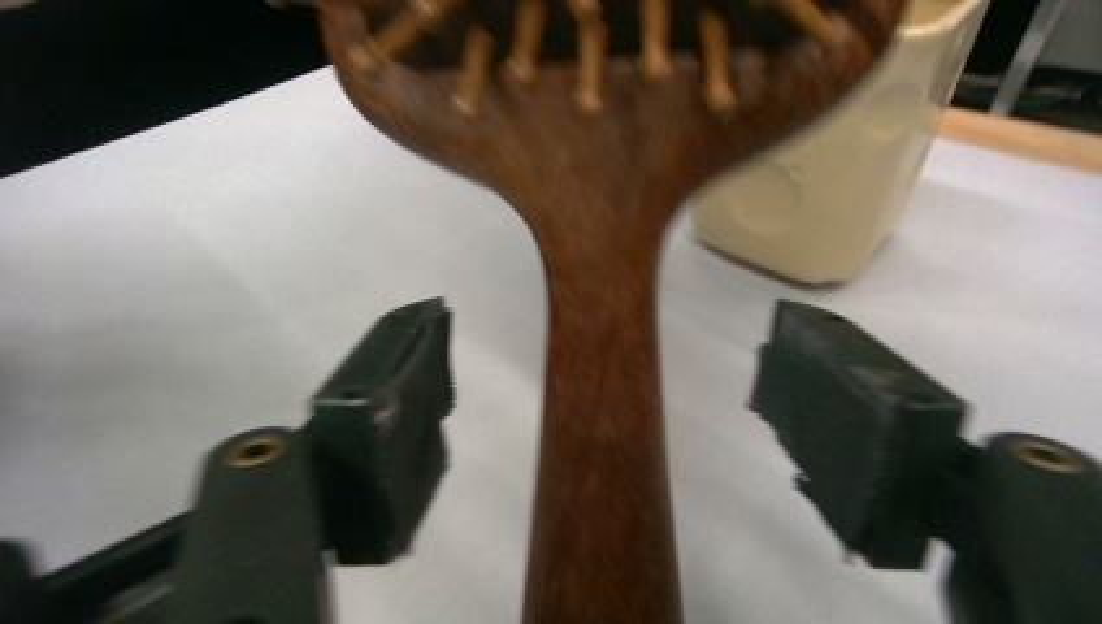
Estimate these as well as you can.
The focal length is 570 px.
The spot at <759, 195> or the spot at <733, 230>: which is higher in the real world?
The spot at <759, 195>.

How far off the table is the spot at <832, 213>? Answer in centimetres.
4.3 centimetres.

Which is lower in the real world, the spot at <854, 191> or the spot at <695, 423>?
The spot at <695, 423>.

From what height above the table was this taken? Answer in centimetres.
17.2 centimetres.

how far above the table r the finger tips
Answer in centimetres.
9.0 centimetres.

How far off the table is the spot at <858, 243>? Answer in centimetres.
2.7 centimetres.

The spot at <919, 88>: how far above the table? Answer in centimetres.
8.9 centimetres.

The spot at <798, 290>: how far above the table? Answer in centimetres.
0.0 centimetres.

